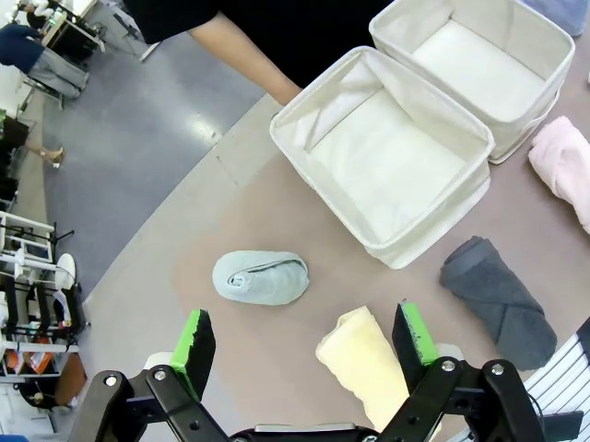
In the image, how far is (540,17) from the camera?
13.11 inches

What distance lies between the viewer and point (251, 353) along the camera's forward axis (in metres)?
0.57

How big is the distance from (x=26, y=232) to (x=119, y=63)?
1.97 meters

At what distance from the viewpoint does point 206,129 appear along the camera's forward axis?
203.4 centimetres

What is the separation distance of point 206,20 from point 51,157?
11.805 ft

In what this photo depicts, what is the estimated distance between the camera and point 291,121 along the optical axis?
0.54 meters

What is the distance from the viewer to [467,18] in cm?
49.2

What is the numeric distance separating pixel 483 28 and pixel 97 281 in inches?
103.17

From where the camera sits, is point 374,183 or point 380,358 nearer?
point 380,358

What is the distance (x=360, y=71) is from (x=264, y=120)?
1.38 m

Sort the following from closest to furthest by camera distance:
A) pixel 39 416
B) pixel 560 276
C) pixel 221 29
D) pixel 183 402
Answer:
pixel 183 402, pixel 560 276, pixel 221 29, pixel 39 416

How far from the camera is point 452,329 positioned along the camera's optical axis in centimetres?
44.0

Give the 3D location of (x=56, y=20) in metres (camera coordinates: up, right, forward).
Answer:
(2.390, -2.774, 2.648)

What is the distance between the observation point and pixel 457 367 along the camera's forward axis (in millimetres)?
89

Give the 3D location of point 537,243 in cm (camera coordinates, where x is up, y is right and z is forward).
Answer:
(-2.8, 36.7, 40.8)

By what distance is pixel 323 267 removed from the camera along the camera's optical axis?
21.75 inches

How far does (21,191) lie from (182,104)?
10.770ft

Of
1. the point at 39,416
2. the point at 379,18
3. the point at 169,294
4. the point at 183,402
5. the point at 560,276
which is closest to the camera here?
the point at 183,402

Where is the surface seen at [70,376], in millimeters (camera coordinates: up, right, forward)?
(-1213, -1786, 2054)

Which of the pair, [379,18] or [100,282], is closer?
[379,18]

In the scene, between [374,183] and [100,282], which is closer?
[374,183]

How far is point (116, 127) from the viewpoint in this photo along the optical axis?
2567 mm

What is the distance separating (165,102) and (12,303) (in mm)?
1895
